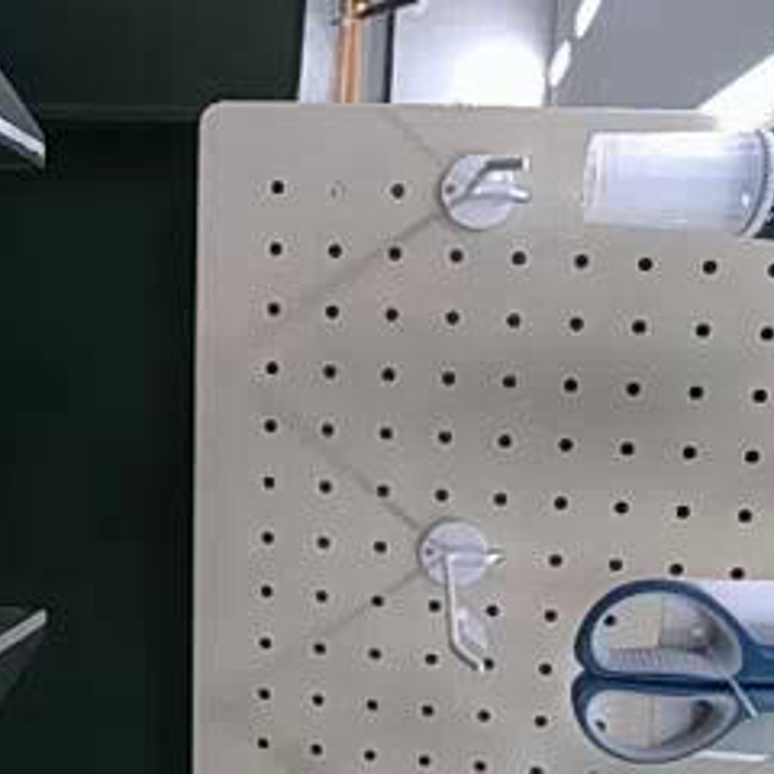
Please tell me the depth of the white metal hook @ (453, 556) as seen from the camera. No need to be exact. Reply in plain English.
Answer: Somewhere near 34 centimetres.
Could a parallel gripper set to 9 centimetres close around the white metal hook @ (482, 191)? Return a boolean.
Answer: true
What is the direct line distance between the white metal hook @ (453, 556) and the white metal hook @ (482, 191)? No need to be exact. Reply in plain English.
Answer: Around 17 centimetres.
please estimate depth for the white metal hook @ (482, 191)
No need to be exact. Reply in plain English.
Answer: The depth is 32 centimetres.
